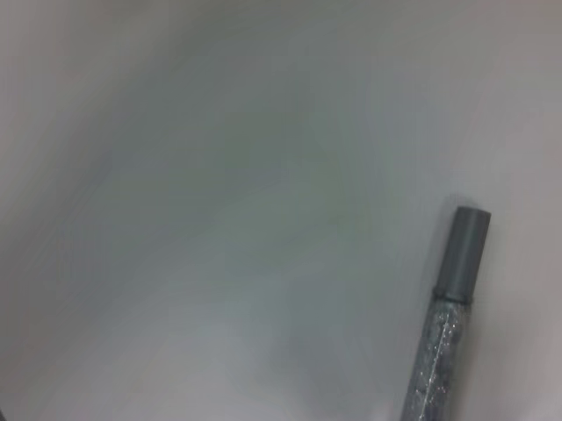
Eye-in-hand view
Does point (533, 392) appear deeper in the image than point (151, 402)? -> nope
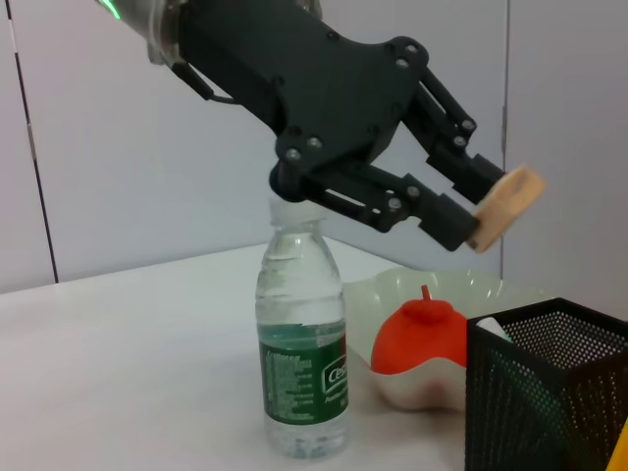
Does the bottle at (302, 364) appear deeper in the image than point (296, 55)? -> yep
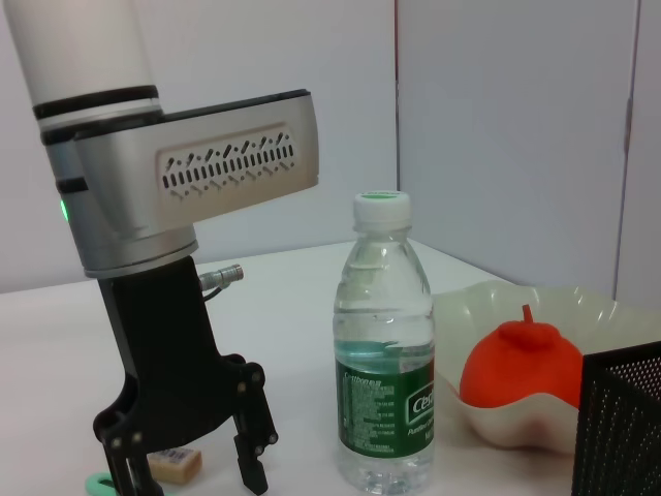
Does the bottle at (384, 352) appear deeper in the image than point (48, 339)? -> nope
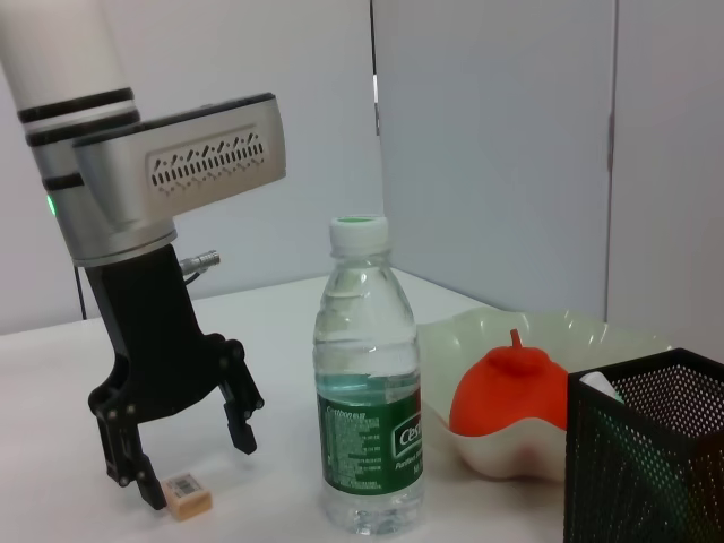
Does point (439, 316) appear deeper in the image than the eraser at (187, 496)? -> yep
